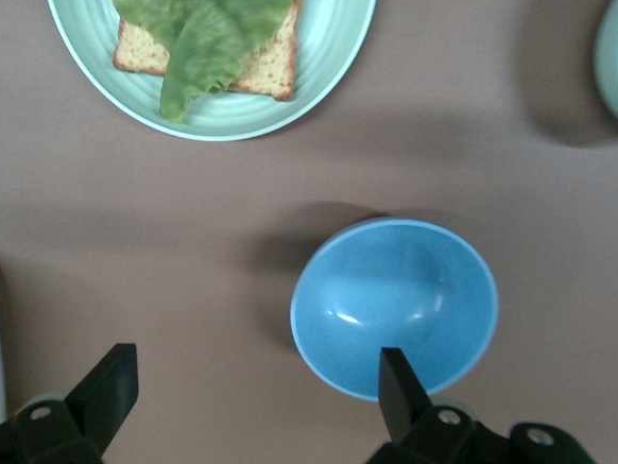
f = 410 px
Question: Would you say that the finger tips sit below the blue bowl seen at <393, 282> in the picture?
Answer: Yes.

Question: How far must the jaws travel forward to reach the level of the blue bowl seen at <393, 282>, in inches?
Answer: Around 6.0 inches to go.

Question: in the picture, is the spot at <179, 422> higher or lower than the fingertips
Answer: The spot at <179, 422> is lower in the picture.

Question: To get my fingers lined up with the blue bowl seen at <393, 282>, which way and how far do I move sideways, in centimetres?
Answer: From here, 9.4 centimetres right.

